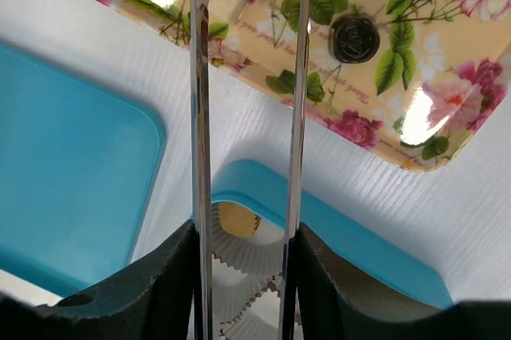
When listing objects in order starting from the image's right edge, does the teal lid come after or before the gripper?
after
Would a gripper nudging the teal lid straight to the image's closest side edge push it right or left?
left
